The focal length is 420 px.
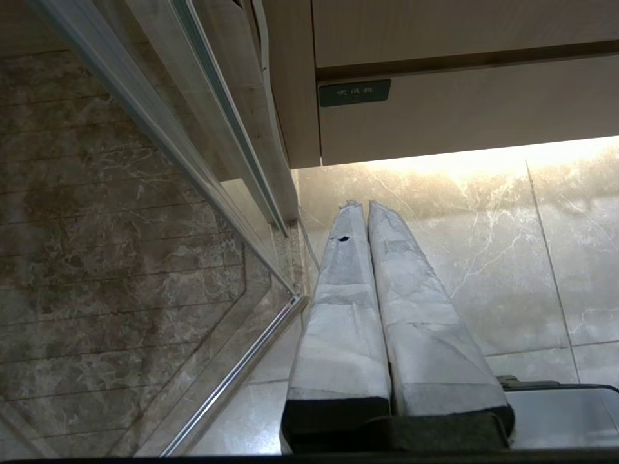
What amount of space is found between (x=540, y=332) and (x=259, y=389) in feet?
1.969

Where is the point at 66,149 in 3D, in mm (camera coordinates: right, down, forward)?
(-564, -191, 996)

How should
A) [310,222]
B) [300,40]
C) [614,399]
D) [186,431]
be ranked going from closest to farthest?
1. [300,40]
2. [614,399]
3. [186,431]
4. [310,222]

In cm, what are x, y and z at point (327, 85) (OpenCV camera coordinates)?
(2.3, -18.5, 53.3)

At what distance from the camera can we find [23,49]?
106.3 centimetres

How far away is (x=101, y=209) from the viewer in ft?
3.119

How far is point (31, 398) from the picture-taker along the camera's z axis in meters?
0.846

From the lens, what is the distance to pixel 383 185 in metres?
0.962

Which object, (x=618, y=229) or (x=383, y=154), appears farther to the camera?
(x=618, y=229)

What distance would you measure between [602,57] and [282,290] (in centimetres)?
65.3

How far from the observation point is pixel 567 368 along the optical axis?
0.832 m

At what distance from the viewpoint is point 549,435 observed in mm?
599

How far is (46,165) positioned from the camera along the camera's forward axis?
0.987 m

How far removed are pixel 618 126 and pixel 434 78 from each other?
41.3cm

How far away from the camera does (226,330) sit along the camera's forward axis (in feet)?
2.837

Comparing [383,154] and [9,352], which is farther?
[9,352]

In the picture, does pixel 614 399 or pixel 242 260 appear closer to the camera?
pixel 614 399

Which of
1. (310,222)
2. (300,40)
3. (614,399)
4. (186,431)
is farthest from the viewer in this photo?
(310,222)

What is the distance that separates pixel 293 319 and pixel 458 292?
0.362 m

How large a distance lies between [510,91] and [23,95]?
3.555 feet

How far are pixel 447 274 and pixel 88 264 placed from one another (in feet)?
2.547

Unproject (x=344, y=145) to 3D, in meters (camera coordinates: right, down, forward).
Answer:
(0.059, -0.143, 0.699)

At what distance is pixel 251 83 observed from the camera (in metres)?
0.430
